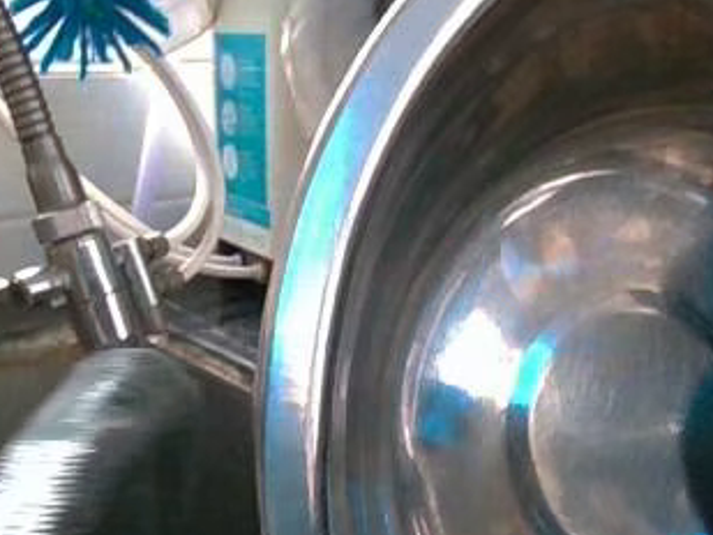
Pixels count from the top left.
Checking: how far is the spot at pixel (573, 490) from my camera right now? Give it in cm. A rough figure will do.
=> 14 centimeters from the camera.
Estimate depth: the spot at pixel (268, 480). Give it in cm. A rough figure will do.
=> That's 8 centimeters.
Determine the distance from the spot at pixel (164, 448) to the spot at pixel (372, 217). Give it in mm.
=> Somewhere around 29 millimeters.
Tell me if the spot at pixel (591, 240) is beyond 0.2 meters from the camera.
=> No.
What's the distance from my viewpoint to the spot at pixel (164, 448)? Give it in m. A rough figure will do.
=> Somewhere near 0.08 meters.
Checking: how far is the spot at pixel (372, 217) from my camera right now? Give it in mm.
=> 90 millimeters.
